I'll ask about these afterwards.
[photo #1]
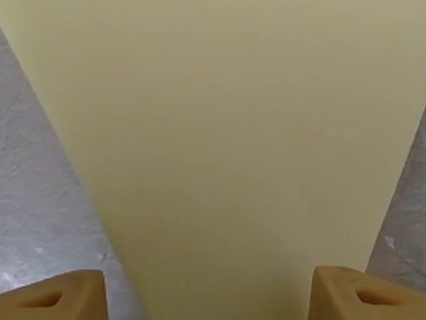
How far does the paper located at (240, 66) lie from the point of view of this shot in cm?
I'd say 10.7 centimeters.

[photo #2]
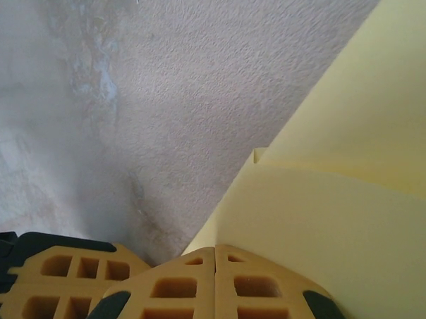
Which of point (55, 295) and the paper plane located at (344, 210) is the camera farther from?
My answer is point (55, 295).

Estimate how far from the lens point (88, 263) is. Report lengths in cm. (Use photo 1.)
Its depth is about 11.9 centimeters.

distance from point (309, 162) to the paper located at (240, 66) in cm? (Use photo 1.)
The distance is about 2.1 centimeters.

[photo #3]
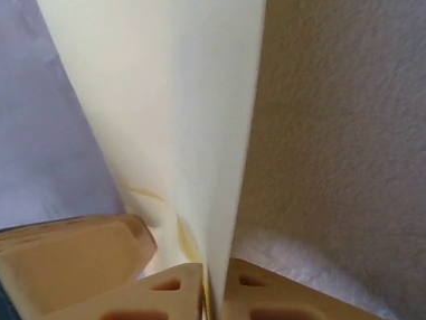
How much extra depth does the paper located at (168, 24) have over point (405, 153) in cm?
The paper located at (168, 24) sits 2.9 centimeters further back.

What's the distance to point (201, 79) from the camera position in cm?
Approximately 9.8 centimeters.

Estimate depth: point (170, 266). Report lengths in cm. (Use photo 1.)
Approximately 11.6 centimeters.

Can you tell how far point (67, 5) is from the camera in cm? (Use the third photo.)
Looks like 13.2 centimeters.

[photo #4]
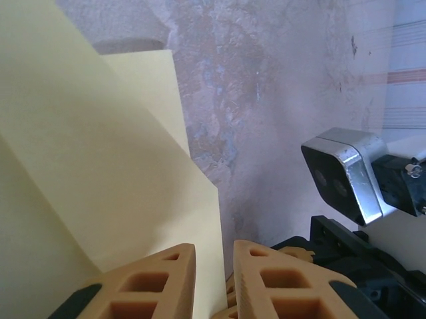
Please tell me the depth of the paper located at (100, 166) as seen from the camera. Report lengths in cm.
Maybe 8.2 centimeters.

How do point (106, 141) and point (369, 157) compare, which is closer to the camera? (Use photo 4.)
Closer: point (106, 141)

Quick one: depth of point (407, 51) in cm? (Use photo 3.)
The camera is 6.1 centimeters from point (407, 51).

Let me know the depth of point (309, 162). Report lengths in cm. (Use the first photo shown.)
Depth: 10.8 centimeters.

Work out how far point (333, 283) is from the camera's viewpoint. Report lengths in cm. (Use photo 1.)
Approximately 8.7 centimeters.

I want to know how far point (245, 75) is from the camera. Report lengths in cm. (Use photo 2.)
Maybe 7.3 centimeters.

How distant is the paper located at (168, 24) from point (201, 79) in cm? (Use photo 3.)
I get 1.5 centimeters.

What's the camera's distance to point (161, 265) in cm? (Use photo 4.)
Around 7.3 centimeters.

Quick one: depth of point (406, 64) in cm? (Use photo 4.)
Its depth is about 57.5 centimeters.

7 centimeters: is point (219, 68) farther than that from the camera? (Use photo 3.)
yep

